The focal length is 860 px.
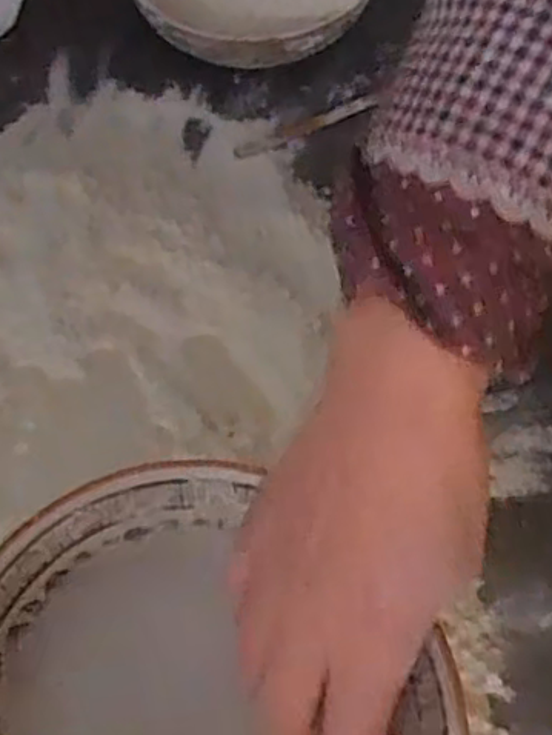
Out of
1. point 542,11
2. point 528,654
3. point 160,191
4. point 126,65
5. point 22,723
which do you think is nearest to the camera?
point 542,11

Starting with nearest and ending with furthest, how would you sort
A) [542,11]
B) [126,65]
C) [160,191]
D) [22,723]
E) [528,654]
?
[542,11] < [22,723] < [528,654] < [160,191] < [126,65]

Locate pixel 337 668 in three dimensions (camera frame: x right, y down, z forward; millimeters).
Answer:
(20, 99, 302)

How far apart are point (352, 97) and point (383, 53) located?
4.7 cm

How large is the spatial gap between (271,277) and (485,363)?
0.252m

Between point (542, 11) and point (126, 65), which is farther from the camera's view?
point (126, 65)

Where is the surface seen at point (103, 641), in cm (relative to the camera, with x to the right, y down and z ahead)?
(-7.3, 11.3, 36.9)

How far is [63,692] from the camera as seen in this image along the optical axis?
1.182ft

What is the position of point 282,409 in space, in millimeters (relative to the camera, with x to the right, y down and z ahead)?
(3, 23, 499)

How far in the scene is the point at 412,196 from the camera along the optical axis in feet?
0.956

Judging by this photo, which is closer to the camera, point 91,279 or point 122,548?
point 122,548

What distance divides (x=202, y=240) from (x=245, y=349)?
0.247 ft

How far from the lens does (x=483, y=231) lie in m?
0.282

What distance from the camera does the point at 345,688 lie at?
0.305 m

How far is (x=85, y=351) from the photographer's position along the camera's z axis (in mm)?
512

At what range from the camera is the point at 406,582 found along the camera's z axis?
11.47 inches

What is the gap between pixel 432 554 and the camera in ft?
0.961

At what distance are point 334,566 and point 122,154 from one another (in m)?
0.365

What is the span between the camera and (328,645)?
29.9cm

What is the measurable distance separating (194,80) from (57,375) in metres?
0.246

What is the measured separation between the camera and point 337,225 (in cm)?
30.3

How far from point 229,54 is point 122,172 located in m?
0.113
